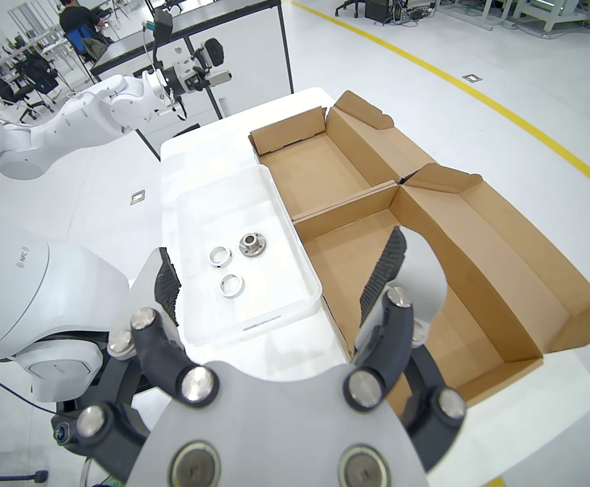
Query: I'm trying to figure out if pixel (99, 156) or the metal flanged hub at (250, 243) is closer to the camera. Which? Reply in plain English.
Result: Between pixel (99, 156) and the metal flanged hub at (250, 243), the one closer to the camera is the metal flanged hub at (250, 243).
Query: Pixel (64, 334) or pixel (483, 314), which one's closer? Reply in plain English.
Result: In the comparison between pixel (483, 314) and pixel (64, 334), the closer to the camera is pixel (483, 314).
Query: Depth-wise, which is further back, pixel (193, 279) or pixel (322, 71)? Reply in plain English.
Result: Ranking pixel (193, 279) and pixel (322, 71) by depth, the farther comes out as pixel (322, 71).
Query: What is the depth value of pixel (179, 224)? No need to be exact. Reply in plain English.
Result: The camera depth at pixel (179, 224) is 421 mm.
